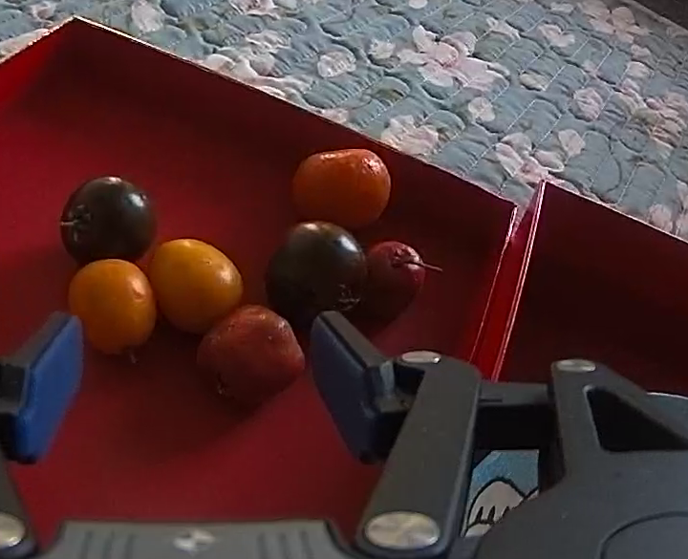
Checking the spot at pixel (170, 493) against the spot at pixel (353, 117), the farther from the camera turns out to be the spot at pixel (353, 117).
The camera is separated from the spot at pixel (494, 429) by 97 millimetres.
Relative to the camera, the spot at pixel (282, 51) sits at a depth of 401 millimetres.
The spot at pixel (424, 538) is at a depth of 64 millimetres.
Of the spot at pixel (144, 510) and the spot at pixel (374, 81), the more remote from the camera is the spot at pixel (374, 81).
